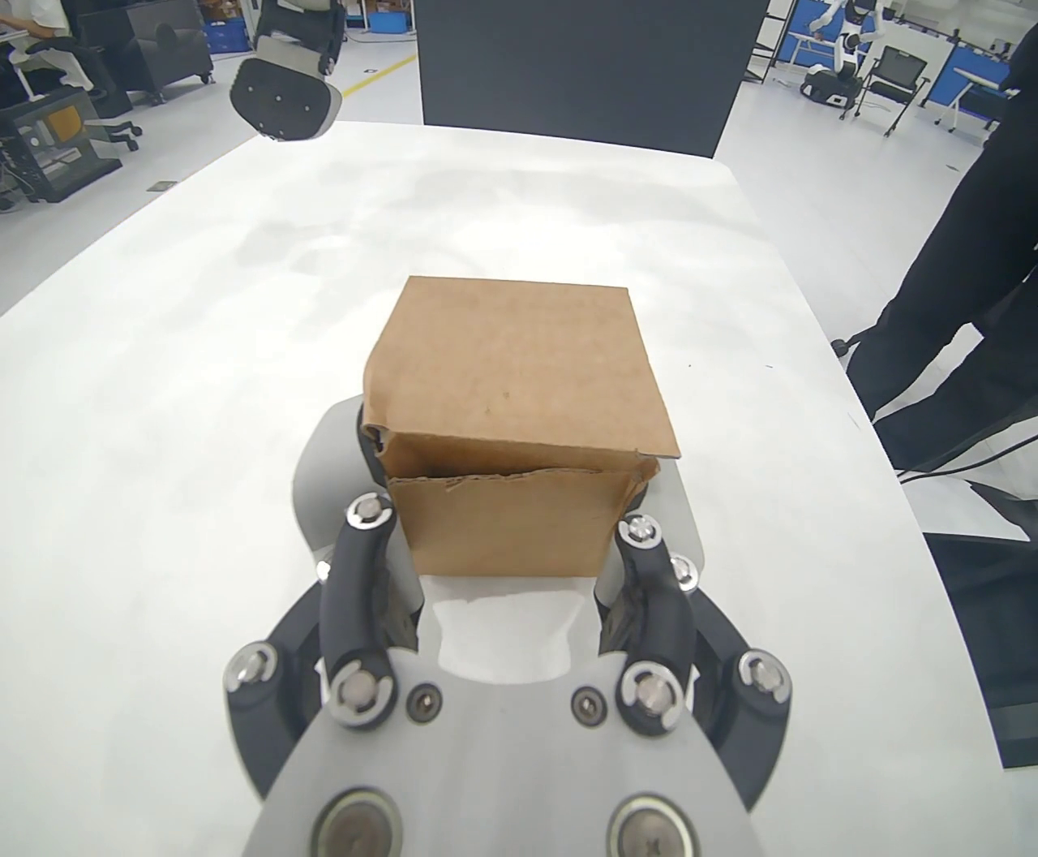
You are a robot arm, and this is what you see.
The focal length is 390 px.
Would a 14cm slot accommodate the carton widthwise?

yes

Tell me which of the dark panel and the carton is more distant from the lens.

the dark panel

